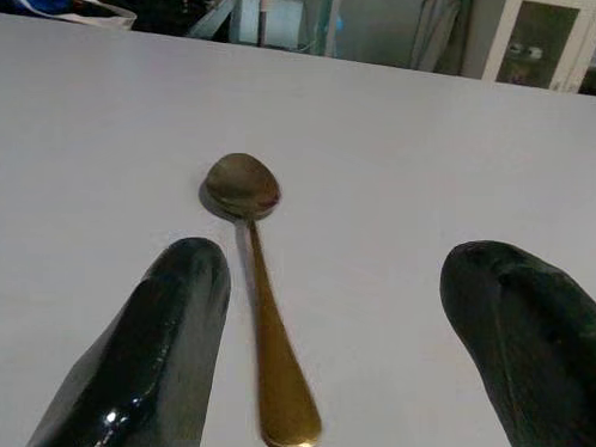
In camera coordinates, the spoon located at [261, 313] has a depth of 18.1 cm.
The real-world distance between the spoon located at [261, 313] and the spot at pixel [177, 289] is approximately 10.7 cm.
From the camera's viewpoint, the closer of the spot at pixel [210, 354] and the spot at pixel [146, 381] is the spot at pixel [146, 381].
